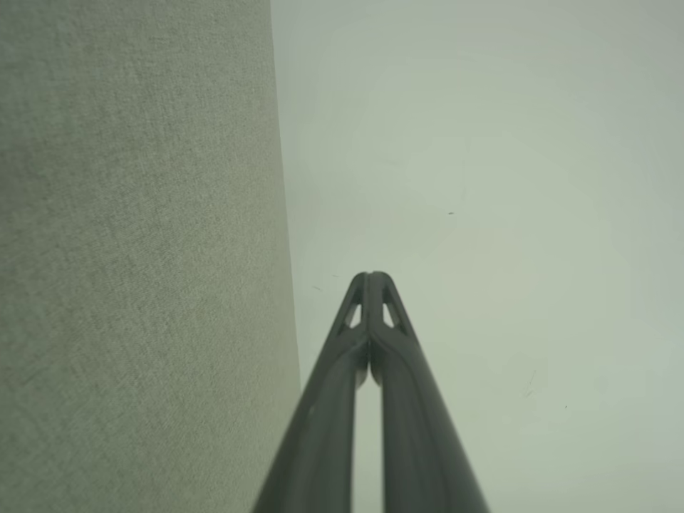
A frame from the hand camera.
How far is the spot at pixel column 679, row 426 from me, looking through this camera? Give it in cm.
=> Around 67.8 centimetres.
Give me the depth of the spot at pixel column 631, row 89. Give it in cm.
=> Maybe 44.8 centimetres.
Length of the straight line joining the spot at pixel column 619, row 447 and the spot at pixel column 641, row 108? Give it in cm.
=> About 74.9 centimetres apart.
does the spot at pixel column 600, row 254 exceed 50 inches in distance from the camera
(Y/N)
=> N
